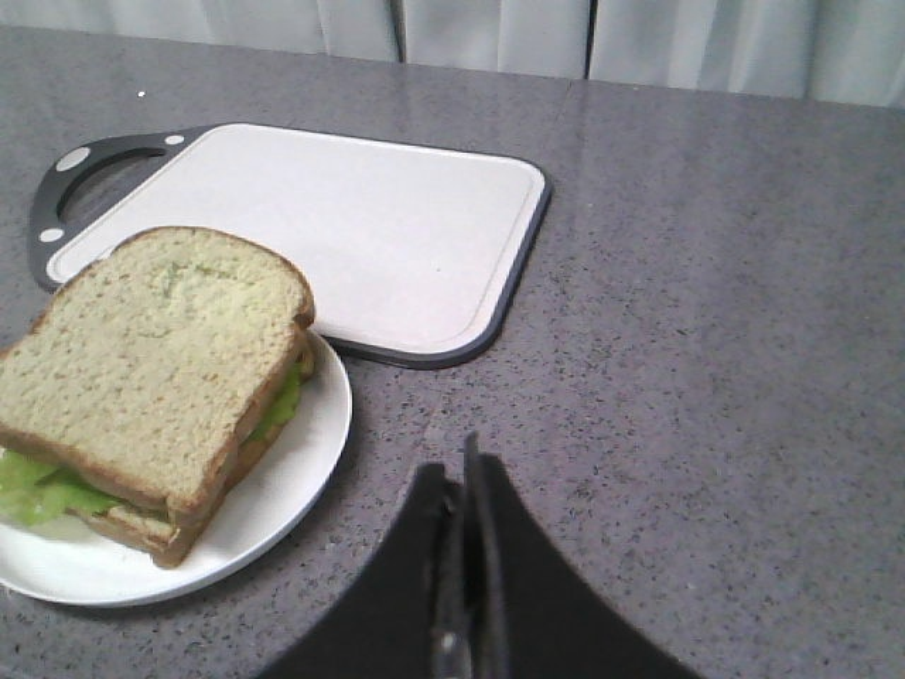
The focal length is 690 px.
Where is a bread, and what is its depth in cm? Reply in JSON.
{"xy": [156, 360], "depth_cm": 31.5}
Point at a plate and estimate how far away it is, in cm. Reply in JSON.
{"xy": [58, 562], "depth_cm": 30.7}
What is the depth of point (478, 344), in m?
0.399
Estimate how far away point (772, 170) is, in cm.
55.5
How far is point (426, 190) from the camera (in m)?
0.530
